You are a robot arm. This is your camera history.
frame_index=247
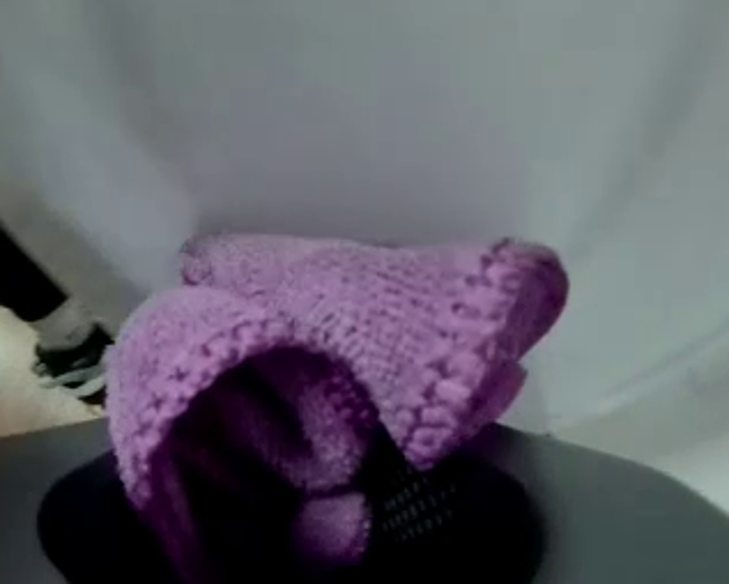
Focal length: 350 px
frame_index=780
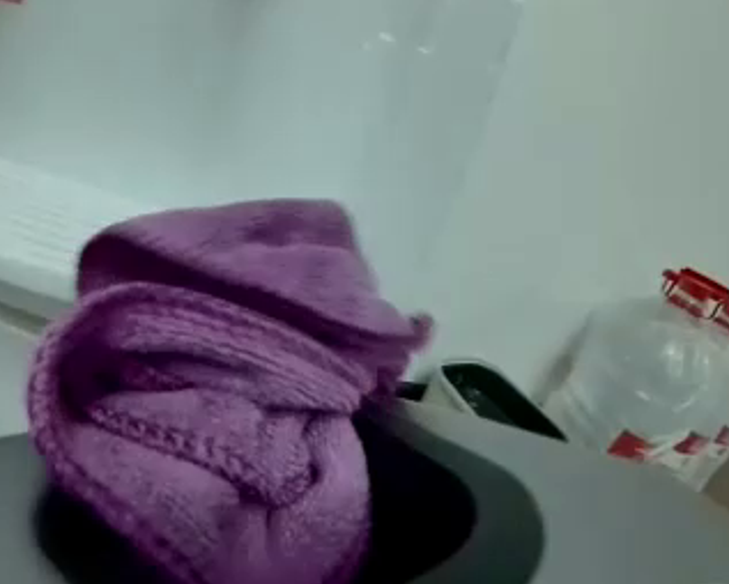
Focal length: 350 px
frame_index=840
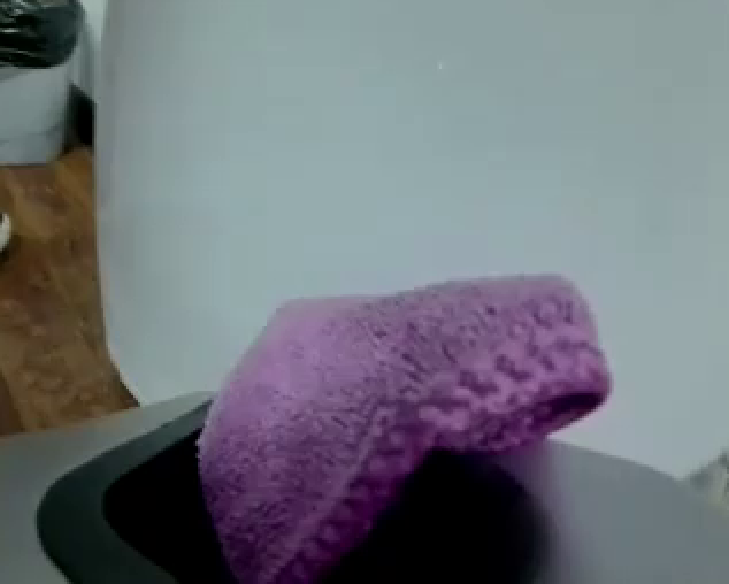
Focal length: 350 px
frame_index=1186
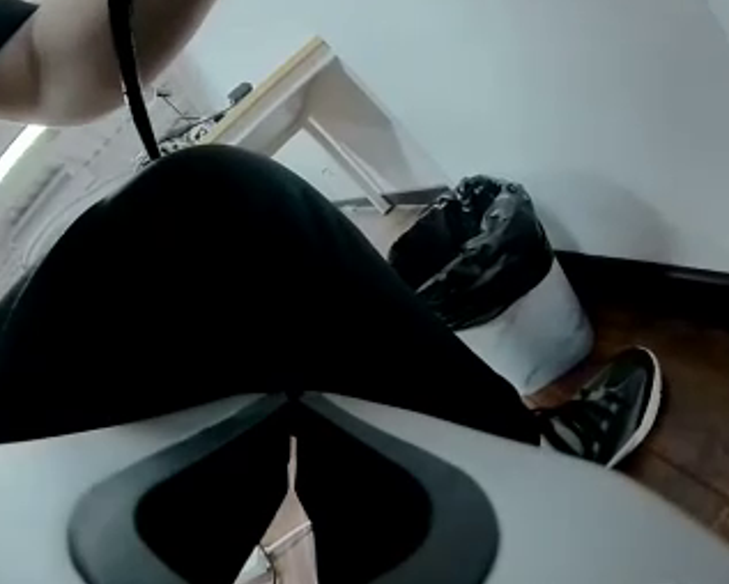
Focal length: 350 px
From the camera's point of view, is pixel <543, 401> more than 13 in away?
yes
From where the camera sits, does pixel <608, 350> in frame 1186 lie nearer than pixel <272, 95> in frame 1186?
yes
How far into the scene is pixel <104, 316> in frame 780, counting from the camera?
2.5 in
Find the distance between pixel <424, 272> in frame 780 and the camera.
23.3 in
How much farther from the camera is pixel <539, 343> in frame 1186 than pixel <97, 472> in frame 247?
18.1 in
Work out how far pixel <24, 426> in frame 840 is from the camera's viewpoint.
9.2 in
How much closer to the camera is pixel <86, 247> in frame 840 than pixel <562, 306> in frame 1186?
4.2 in
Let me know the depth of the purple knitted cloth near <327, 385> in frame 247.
3.4 in
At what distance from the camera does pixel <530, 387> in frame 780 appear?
30.3 in
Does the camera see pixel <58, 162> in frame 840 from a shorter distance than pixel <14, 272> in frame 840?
no
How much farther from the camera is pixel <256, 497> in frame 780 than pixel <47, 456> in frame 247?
0.9 in
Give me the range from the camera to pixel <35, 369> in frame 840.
10.6 in
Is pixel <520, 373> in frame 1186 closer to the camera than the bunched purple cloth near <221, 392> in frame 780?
no
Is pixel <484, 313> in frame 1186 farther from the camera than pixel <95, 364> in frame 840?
yes
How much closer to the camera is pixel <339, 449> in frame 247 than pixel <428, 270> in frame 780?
19.7 in
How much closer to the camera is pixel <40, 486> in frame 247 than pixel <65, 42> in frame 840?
11.2 in
